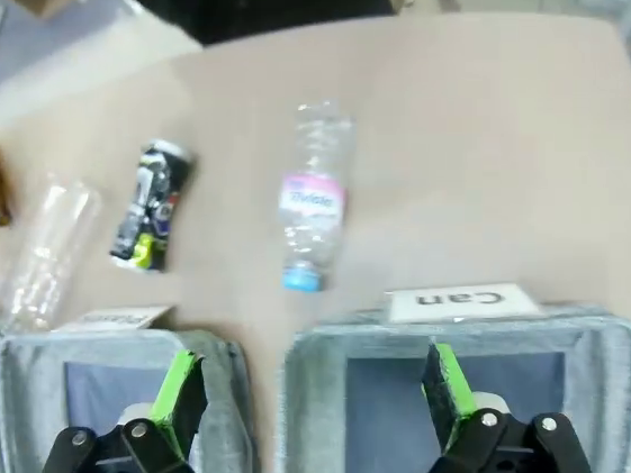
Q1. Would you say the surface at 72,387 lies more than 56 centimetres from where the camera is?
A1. no

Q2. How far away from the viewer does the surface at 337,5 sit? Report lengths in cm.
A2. about 44.9 centimetres

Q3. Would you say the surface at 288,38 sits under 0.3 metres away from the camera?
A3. no

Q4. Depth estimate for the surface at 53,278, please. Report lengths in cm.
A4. about 44.6 centimetres

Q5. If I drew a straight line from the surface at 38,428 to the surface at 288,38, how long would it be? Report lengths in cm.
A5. about 55.7 centimetres

